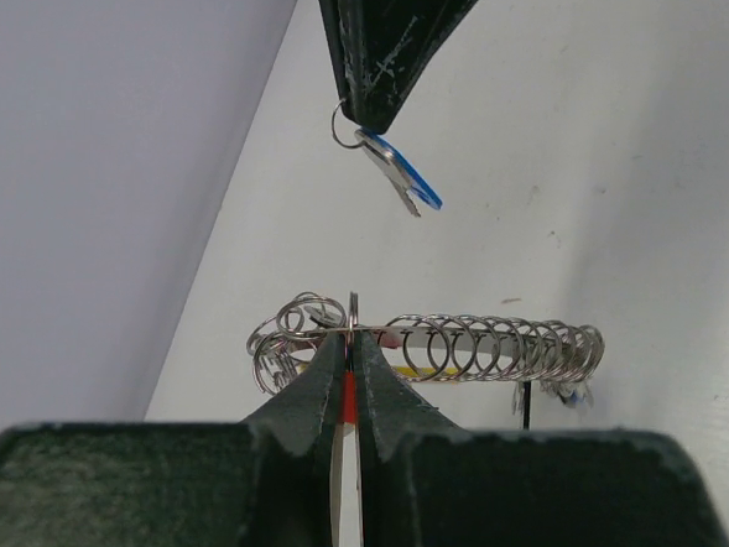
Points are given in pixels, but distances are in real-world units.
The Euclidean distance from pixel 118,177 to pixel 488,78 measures 467 millimetres.
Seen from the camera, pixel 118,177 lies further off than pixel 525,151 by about 225 millimetres.
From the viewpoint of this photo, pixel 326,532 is 62 millimetres away.
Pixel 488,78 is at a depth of 446 millimetres.
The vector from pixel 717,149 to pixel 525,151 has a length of 128 millimetres.
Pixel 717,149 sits 302 millimetres from the camera.
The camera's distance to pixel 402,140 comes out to 492 millimetres.
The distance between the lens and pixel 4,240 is 536 millimetres.
